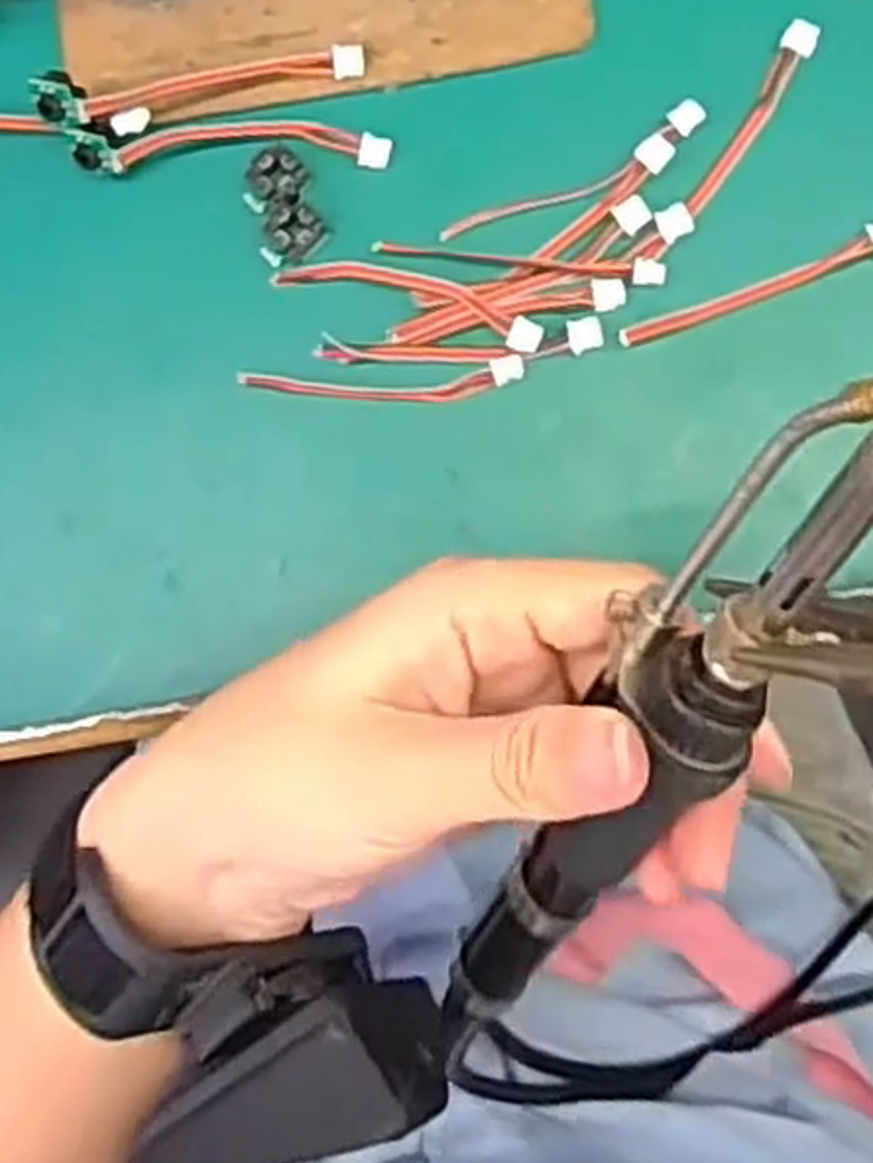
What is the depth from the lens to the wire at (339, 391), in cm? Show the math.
Opposite edges: (243, 388), (525, 367)
Actual size parallel to the image plane ~ 7.5 cm
Size in the image = sqrt((525 - 243)**2 + (388 - 367)**2) = 283 px
Focal length ~ 1290 px
Distance from the camera = focal length * actual size / size in the image = 1290 * 7.5 / 283 = 34.2 cm
